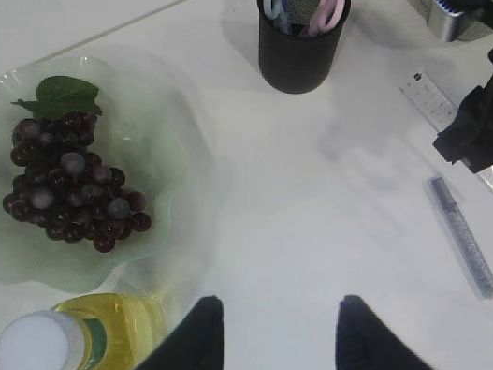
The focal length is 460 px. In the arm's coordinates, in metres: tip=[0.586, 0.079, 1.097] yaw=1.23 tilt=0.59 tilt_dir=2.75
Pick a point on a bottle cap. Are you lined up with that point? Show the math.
Bottle cap: at (40, 348)
Going straight down, the gripper lands at: (263, 313)
Gap right in the image ≈ -0.118 m
Gap up in the image ≈ -0.017 m
Image right, in the arm's axes = (cos(yaw), sin(yaw)) = (cos(1.23), sin(1.23)) = (0.334, 0.942)
Image up, in the arm's axes = (-sin(yaw), cos(yaw)) = (-0.942, 0.334)
Move = gap right · image right + gap up · image up = -0.118 · (0.334, 0.942) + (-0.017) · (-0.942, 0.334) = (-0.023, -0.117) m
Target = tip + move = (0.586, 0.079) + (-0.023, -0.117) = (0.563, -0.038) m
Length of the move = √((-0.023)² + (-0.117)²) = 0.119 m
Lined up (within 0.02 m)? 0.119 ≥ 0.02, so no
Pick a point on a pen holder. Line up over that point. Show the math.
Pen holder: at (296, 63)
Going straight down, the gripper lands at: (263, 313)
Gap right in the image ≈ 0.027 m
Gap up in the image ≈ 0.233 m
Image right, in the arm's axes = (cos(yaw), sin(yaw)) = (cos(1.23), sin(1.23)) = (0.334, 0.942)
Image up, in the arm's axes = (-sin(yaw), cos(yaw)) = (-0.942, 0.334)
Move = gap right · image right + gap up · image up = 0.027 · (0.334, 0.942) + 0.233 · (-0.942, 0.334) = (-0.210, 0.103) m
Target = tip + move = (0.586, 0.079) + (-0.210, 0.103) = (0.376, 0.182) m
Length of the move = √((-0.210)² + 0.103²) = 0.234 m
Lined up to begin with (within 0.02 m)? 0.234 ≥ 0.02, so no
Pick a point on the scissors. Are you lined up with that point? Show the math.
Scissors: at (326, 15)
Going straight down, the gripper lands at: (263, 313)
Gap right in the image ≈ 0.049 m
Gap up in the image ≈ 0.254 m
Image right, in the arm's axes = (cos(yaw), sin(yaw)) = (cos(1.23), sin(1.23)) = (0.334, 0.942)
Image up, in the arm's axes = (-sin(yaw), cos(yaw)) = (-0.942, 0.334)
Move = gap right · image right + gap up · image up = 0.049 · (0.334, 0.942) + 0.254 · (-0.942, 0.334) = (-0.223, 0.131) m
Target = tip + move = (0.586, 0.079) + (-0.223, 0.131) = (0.363, 0.210) m
Length of the move = √((-0.223)² + 0.131²) = 0.259 m
Lined up (within 0.02 m)? 0.259 ≥ 0.02, so no
